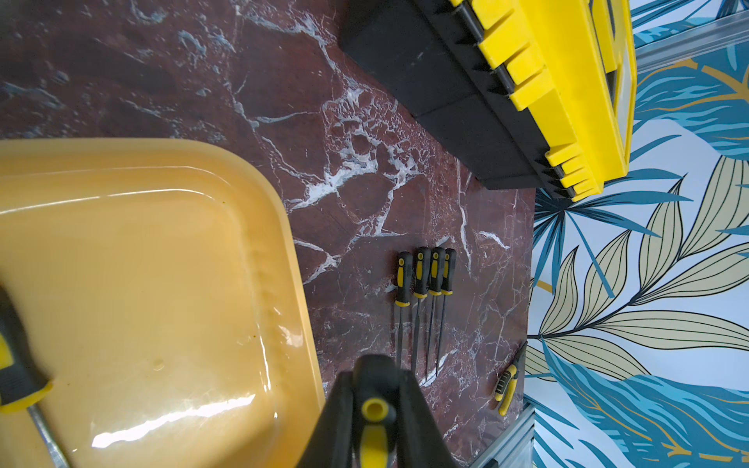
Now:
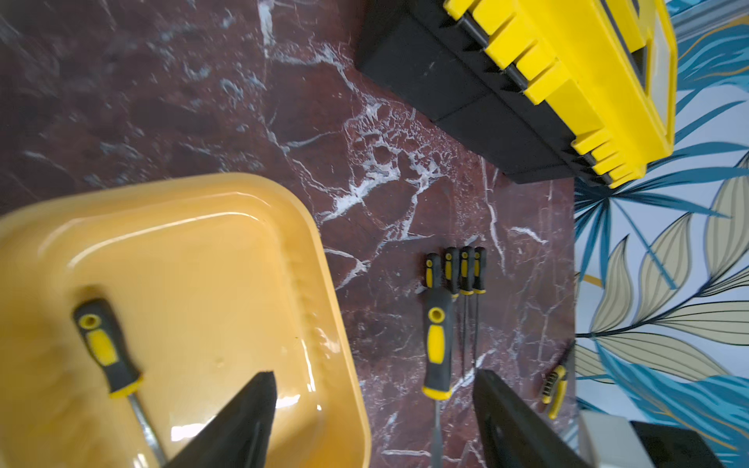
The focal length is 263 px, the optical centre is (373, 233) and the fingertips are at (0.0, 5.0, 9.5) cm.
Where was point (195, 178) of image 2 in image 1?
[136, 140]
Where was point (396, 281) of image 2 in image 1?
[366, 279]
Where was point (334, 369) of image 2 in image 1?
[296, 371]
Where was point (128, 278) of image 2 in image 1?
[37, 259]
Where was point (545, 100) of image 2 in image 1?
[528, 107]
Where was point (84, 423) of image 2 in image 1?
out of view
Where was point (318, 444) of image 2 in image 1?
[272, 452]
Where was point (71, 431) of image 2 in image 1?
out of view
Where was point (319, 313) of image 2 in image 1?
[282, 310]
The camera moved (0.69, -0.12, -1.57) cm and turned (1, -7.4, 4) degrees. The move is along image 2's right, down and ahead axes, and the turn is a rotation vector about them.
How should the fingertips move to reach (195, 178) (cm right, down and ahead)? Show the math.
In image 1: (136, 140)
Lens distortion: small, but non-square pixels can throw off triangulation
Depth by eye ≈ 14.7 cm
Right of the camera ≈ -10.0 cm
Down from the camera ≈ -2.9 cm
Offset = (right, down, depth) - fingertips = (-10.0, -2.9, 14.7) - (0.0, 5.0, 9.5) = (-10.0, -7.9, 5.2) cm
Would the fingertips close on that exact spot? no
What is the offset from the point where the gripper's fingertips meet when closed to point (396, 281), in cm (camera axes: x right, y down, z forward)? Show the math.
In image 1: (366, 279)
Lens distortion: small
Without the rotation = (366, 279) rotated by (-1, 7.4, -4) degrees = (403, 283)
Shift in x = 403 - 396 = 7 px, too small to triangulate
Depth by eye ≈ 30.6 cm
Right of the camera ≈ 2.6 cm
Down from the camera ≈ 5.3 cm
Offset = (right, down, depth) - fingertips = (2.6, 5.3, 30.6) - (0.0, 5.0, 9.5) = (2.6, 0.3, 21.1) cm
Would the fingertips close on that exact spot? no
